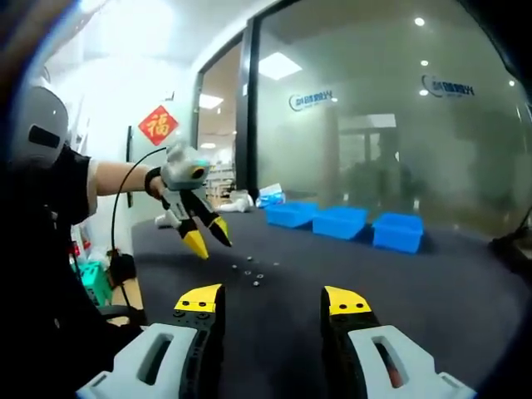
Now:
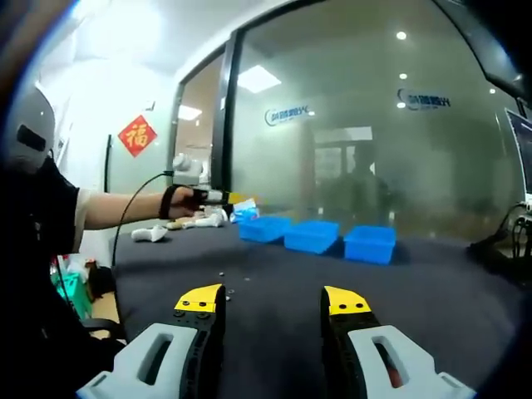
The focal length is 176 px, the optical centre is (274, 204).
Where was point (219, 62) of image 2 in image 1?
[238, 50]
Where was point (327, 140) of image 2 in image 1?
[350, 126]
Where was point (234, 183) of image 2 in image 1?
[260, 169]
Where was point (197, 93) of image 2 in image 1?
[217, 82]
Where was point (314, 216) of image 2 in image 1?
[340, 202]
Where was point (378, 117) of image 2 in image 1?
[401, 104]
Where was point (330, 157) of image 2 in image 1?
[354, 144]
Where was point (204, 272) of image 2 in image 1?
[231, 257]
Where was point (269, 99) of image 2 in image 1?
[292, 85]
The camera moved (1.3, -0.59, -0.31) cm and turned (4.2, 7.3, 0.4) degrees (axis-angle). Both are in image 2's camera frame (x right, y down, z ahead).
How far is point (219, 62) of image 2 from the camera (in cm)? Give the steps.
In image 1: (238, 50)
Lens distortion: too large to triangulate
Depth ≈ 114.0 cm
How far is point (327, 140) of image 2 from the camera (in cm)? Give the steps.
In image 1: (350, 126)
Lens distortion: too large to triangulate
Depth ≈ 66.3 cm
